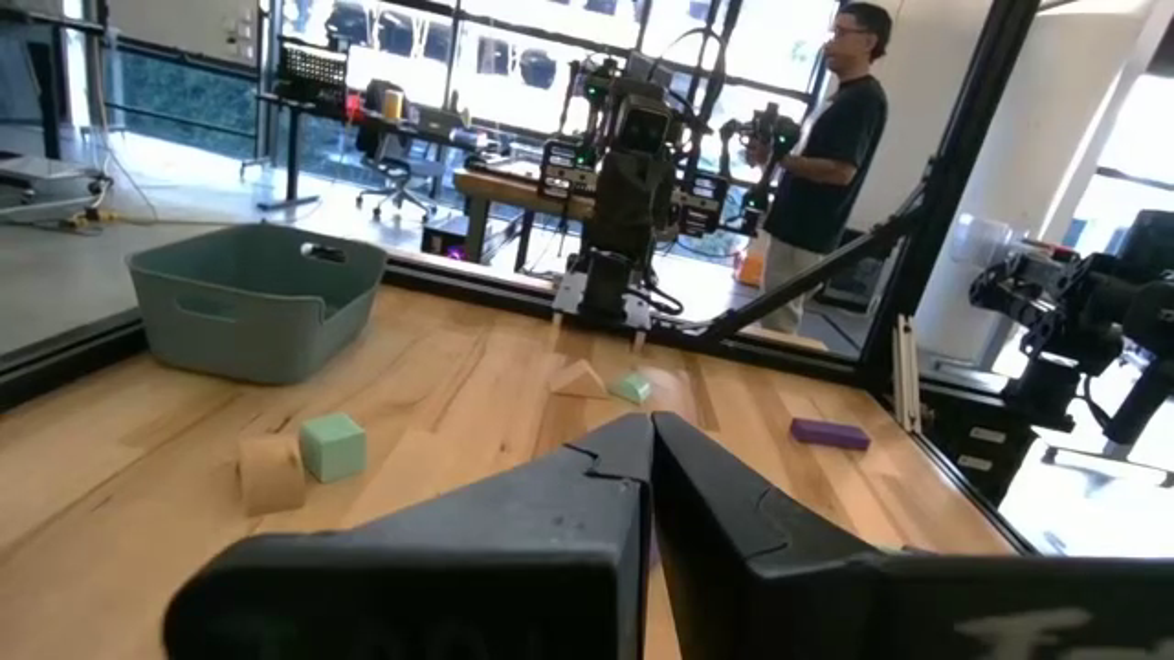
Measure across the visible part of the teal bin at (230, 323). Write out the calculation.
Actual span ≈ 18.5 cm
Edges: (133, 277), (365, 324)
Span in pixels = √((365 - 133)² + (324 - 277)²) = 237 px
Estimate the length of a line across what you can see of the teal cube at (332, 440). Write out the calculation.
Actual span ≈ 4.0 cm
Edges: (328, 417), (340, 478)
Span in pixels = √((340 - 328)² + (478 - 417)²) = 62 px
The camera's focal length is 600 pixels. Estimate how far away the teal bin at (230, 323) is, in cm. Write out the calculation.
Depth = focal length · actual span / span in pixels = 600 · 18.5 / 237 = 46.8 cm
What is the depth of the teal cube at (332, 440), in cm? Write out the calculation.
Depth = focal length · actual span / span in pixels = 600 · 4.0 / 62 = 38.7 cm
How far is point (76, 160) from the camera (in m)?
3.783
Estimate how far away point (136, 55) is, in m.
4.245
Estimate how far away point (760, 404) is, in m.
0.652
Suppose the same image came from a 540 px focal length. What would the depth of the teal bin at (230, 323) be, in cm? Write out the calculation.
Depth = focal length · actual span / span in pixels = 540 · 18.5 / 237 = 42.2 cm
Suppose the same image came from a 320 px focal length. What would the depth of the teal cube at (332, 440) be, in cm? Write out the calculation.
Depth = focal length · actual span / span in pixels = 320 · 4.0 / 62 = 20.6 cm
